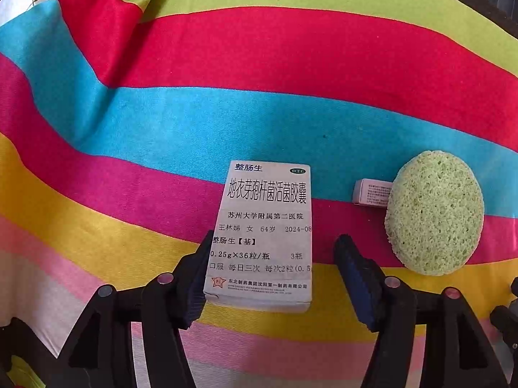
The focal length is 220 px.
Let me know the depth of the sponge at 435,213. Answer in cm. 10.3 centimeters.
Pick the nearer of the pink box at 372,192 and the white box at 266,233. The white box.
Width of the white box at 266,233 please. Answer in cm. 4.2 centimeters.
